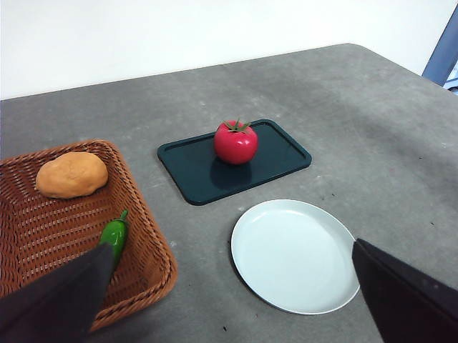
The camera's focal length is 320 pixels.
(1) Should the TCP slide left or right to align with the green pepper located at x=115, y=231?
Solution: left
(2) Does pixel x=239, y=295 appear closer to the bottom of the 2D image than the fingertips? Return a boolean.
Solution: True
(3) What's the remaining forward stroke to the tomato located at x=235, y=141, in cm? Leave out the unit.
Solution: 43.3
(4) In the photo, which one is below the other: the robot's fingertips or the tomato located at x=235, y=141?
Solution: The robot's fingertips
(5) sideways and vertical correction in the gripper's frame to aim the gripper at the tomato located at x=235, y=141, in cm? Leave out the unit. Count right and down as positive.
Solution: [0.1, 7.5]
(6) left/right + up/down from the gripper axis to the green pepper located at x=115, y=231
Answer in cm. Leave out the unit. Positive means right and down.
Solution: [-15.4, 14.8]
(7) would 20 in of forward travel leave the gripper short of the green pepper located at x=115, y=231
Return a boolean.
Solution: False
